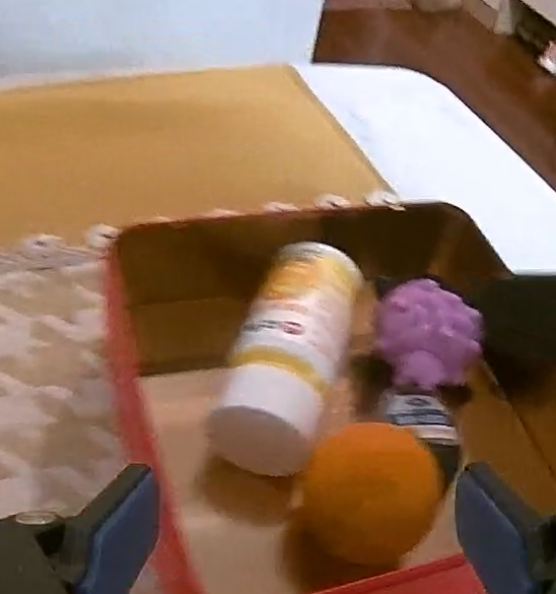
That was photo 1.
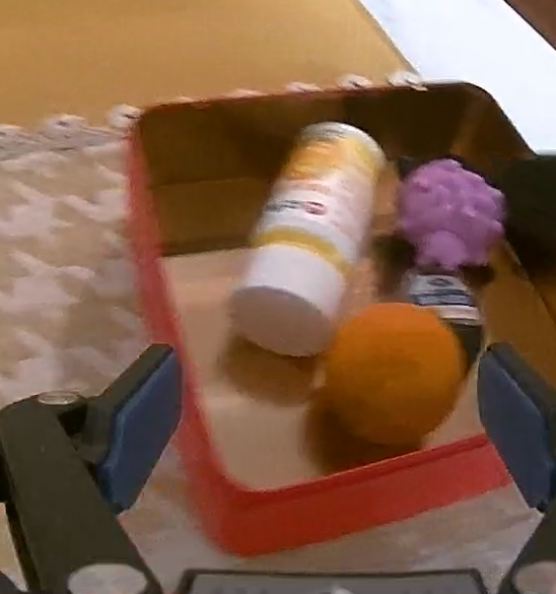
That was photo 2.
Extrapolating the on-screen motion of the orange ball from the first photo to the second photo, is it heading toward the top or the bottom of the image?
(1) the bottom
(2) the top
2
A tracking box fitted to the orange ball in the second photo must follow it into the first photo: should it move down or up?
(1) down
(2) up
1
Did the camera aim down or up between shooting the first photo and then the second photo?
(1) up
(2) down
2
